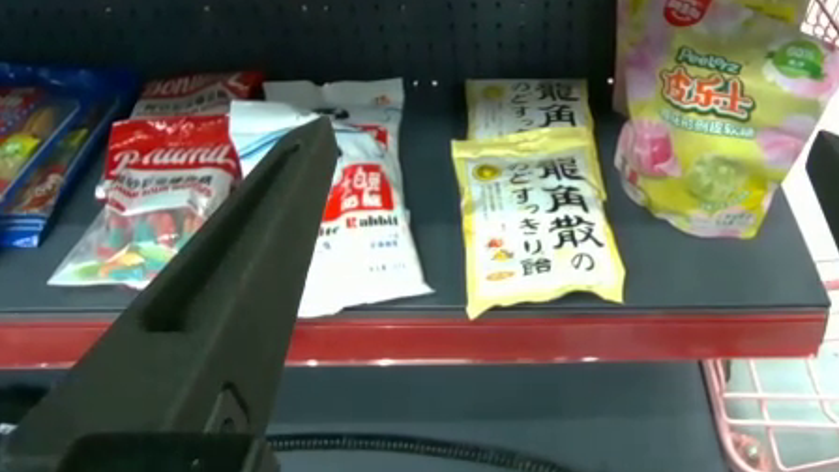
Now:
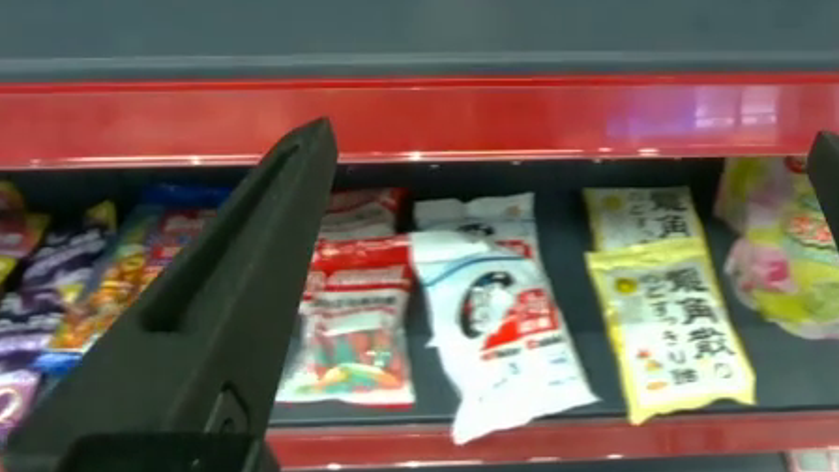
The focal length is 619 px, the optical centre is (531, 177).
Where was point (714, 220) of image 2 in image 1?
[610, 112]
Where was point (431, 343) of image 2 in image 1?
hidden
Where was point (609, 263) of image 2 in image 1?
[477, 151]
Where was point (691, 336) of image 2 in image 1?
[554, 224]
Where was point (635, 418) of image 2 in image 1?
[471, 312]
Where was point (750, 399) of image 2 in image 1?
[615, 296]
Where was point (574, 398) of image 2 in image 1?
[400, 287]
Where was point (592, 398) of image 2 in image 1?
[424, 289]
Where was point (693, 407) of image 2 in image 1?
[543, 300]
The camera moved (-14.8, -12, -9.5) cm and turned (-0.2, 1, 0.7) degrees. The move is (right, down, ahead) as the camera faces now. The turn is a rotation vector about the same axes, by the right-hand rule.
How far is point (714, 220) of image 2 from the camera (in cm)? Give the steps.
Match in image 1: (610, 112)
Lens distortion: small
With the camera's turn undone = (610, 112) rotated by (0.2, -1, -0.7) degrees = (598, 109)
Disparity in x = 598 - 714 = -116 px
Pixels from centre = 598 - 531 = 67 px
Depth = (focal length · move right - pixels from centre · move ahead) / disparity = (619 · (-14.8) - 67 · (-9.5)) / (-116) = (-9161.2 - (-636.5)) / (-116) = -8524.7 / (-116) = 73.5 cm
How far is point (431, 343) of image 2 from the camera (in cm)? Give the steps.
Match in image 1: hidden, so can't triangulate
Depth by eye ≈ 60.1 cm
